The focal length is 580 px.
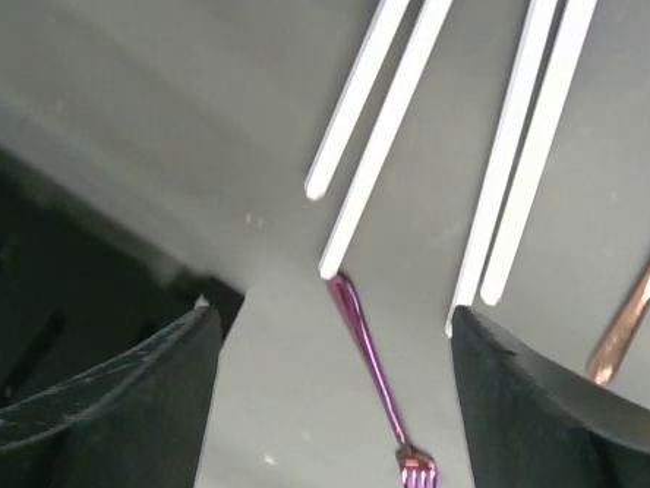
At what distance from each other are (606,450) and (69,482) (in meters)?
0.061

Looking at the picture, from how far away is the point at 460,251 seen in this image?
0.712ft

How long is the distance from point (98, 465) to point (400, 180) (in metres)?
0.147

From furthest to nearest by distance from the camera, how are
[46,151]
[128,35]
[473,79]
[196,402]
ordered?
[46,151] > [128,35] > [473,79] > [196,402]

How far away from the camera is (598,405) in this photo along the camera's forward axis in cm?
8.2

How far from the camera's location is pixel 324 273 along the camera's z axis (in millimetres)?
245

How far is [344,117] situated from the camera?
0.617 feet

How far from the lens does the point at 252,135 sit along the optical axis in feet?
0.674

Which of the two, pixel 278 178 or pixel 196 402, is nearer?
pixel 196 402

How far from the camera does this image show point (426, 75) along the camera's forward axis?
0.557 ft

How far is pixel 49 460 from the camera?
0.062m

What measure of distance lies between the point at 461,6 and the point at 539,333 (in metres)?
0.144

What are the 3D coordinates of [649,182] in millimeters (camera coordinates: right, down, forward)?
(101, -19, 174)

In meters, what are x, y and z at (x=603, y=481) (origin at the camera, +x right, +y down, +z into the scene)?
(0.031, 0.026, 0.062)

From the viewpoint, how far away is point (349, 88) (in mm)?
179

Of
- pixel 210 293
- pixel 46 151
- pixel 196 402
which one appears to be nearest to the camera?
pixel 196 402

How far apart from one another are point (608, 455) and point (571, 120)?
0.129 meters

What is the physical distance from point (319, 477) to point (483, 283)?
0.253m

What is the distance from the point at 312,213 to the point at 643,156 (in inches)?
4.60

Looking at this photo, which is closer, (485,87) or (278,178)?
(485,87)

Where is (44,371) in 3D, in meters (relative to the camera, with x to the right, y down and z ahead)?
(-0.103, 0.047, 0.215)

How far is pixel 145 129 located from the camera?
0.218 m

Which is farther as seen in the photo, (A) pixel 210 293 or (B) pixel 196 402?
(A) pixel 210 293
